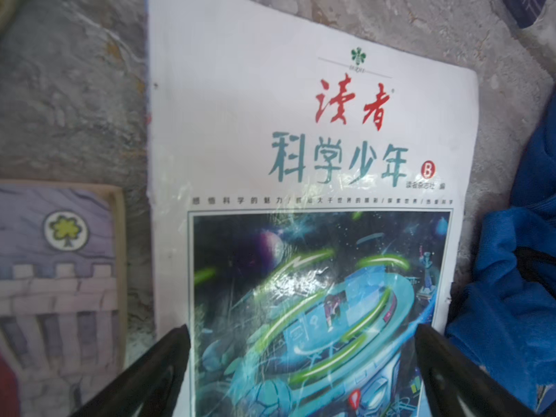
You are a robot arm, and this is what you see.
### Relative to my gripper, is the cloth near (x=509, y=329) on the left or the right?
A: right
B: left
A

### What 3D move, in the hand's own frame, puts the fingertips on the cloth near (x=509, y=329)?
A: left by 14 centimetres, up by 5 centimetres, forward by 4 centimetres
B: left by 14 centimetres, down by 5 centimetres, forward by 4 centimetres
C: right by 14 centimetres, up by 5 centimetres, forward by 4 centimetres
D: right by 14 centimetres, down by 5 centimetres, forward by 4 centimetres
D

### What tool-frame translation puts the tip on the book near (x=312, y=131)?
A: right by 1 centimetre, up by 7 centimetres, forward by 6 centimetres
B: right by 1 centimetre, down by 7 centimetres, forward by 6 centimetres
A

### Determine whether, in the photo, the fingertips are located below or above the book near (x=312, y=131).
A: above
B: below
B

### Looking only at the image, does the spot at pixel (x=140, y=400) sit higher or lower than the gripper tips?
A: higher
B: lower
B

